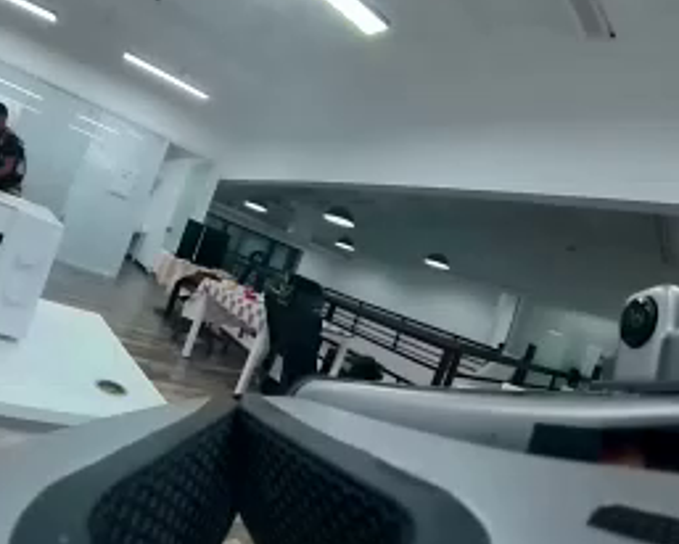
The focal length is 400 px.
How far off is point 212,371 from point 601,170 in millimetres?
3391

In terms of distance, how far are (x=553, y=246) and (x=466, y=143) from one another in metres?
3.777

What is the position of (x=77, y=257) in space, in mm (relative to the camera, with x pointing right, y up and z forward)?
(-3525, 104, 4682)

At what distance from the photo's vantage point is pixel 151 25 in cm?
447.1

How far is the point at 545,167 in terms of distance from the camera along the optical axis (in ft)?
9.684

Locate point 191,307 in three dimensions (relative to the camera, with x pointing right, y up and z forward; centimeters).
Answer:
(-129.4, -34.5, 339.9)

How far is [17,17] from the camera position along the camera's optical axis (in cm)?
372.2

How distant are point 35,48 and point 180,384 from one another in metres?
5.176

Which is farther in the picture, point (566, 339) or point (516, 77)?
point (566, 339)

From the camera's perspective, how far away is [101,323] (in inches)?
39.10

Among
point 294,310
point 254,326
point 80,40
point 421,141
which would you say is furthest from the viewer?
point 80,40

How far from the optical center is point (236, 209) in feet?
19.314

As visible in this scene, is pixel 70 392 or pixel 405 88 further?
pixel 405 88

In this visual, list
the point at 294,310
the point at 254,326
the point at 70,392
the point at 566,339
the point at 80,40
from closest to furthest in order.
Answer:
the point at 70,392 → the point at 294,310 → the point at 254,326 → the point at 80,40 → the point at 566,339

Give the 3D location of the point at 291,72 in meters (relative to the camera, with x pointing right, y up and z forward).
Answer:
(-0.561, 2.706, 4.982)

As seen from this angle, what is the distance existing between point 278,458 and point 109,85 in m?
6.343

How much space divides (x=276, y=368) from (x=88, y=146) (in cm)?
445.7

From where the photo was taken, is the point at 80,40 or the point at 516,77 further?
the point at 80,40

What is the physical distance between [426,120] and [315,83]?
1.825 meters

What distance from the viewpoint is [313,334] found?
220.6 centimetres

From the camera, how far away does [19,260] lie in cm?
57.1

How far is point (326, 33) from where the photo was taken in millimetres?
3964

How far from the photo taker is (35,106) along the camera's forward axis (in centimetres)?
412.0
